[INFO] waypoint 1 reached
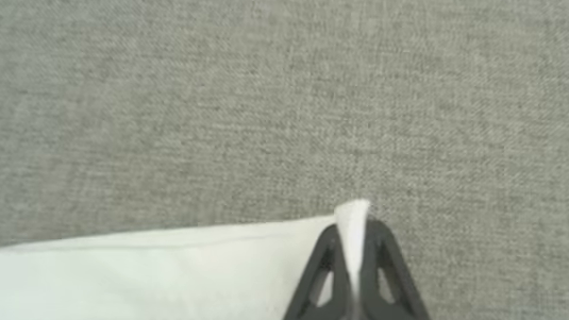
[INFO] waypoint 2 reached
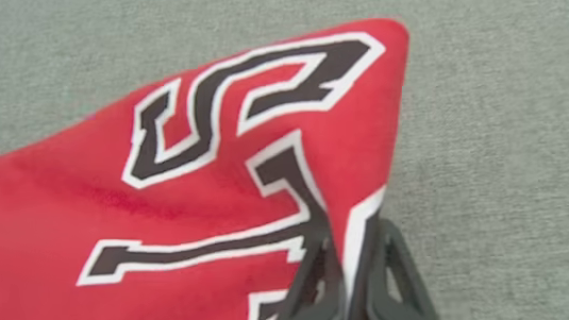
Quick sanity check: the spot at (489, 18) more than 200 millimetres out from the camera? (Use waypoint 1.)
No
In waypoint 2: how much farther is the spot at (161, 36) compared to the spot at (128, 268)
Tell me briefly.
87 millimetres, approximately.
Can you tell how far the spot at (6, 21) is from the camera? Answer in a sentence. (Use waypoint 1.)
The spot at (6, 21) sits about 141 millimetres away.
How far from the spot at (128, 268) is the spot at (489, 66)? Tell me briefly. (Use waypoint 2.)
Just about 145 millimetres.
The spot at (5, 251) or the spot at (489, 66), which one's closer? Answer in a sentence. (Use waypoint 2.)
The spot at (5, 251) is in front.
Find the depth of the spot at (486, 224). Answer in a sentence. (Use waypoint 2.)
I'd estimate 153 millimetres.
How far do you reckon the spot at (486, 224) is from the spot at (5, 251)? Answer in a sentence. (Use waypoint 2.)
They're about 147 millimetres apart.
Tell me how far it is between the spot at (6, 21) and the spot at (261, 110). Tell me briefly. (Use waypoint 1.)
Close to 70 millimetres.
